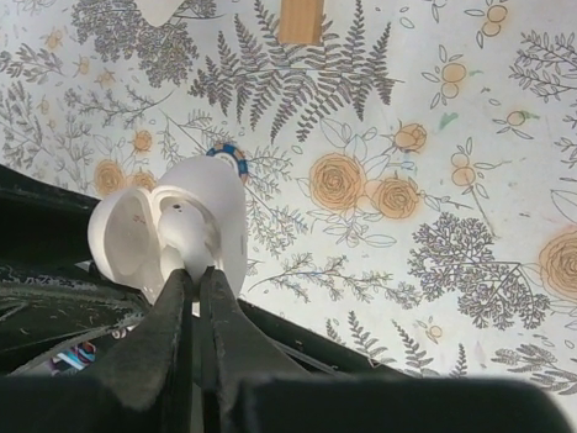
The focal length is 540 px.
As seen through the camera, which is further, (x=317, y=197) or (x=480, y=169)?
(x=317, y=197)

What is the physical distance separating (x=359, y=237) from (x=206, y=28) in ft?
0.623

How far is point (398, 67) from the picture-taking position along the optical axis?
0.342 m

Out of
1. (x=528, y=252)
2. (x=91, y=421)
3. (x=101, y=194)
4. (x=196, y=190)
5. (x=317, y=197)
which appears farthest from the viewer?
(x=101, y=194)

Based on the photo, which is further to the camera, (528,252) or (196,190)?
(528,252)

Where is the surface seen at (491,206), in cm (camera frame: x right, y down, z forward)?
(11.7, -0.6, 33.5)

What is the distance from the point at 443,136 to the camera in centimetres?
33.9

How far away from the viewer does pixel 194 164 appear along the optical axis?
15.4cm

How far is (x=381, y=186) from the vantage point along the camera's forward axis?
36.2cm

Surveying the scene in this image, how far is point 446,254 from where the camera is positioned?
0.352 metres

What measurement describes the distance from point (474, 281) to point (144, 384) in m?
0.307

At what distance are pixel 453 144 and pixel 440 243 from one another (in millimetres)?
61

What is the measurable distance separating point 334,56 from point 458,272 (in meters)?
0.158

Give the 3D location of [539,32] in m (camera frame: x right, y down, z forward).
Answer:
(0.132, -0.098, 0.308)

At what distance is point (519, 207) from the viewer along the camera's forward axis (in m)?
0.329

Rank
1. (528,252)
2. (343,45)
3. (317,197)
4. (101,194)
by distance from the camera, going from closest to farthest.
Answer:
(528,252) → (343,45) → (317,197) → (101,194)

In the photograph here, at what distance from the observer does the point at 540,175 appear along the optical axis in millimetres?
322

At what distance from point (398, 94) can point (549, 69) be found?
0.079 m

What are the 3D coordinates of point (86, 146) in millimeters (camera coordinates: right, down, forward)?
(-187, -65, 472)

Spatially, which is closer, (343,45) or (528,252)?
(528,252)

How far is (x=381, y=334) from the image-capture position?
0.381m

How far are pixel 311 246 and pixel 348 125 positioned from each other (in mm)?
90

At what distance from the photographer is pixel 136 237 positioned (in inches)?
6.01
